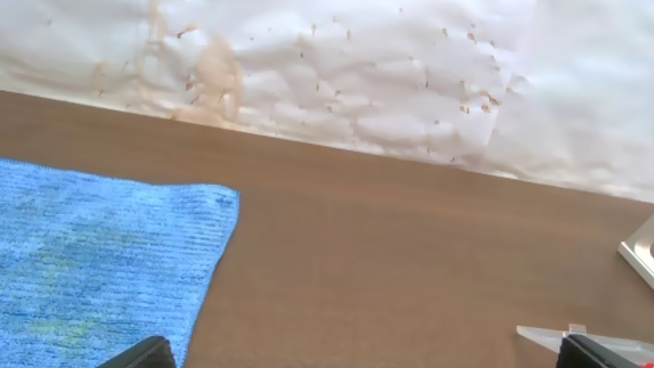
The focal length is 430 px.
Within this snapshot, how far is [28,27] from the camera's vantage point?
0.566m

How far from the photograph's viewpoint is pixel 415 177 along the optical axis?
589 millimetres

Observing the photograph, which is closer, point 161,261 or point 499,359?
point 499,359

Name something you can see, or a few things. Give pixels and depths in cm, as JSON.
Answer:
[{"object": "blue cloth", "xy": [59, 295], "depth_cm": 30.9}]

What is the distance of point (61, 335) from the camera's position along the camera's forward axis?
281 mm

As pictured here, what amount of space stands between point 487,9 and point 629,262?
35.9 cm

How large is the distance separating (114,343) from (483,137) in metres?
0.531

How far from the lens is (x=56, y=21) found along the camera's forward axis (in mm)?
563

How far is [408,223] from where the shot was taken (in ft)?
1.570

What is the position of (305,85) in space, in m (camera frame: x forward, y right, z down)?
(0.596, -0.028, -0.133)

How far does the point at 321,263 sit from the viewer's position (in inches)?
15.44

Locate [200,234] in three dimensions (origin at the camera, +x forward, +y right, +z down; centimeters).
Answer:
(39.5, -11.4, 4.6)

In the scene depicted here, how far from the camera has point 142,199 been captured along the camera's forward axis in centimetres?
42.6

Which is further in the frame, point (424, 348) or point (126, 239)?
point (126, 239)

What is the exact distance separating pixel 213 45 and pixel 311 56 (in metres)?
0.127

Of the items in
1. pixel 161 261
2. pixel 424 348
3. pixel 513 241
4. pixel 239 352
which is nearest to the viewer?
pixel 239 352

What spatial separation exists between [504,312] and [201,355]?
10.15 inches

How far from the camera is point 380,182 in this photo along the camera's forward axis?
1.830ft
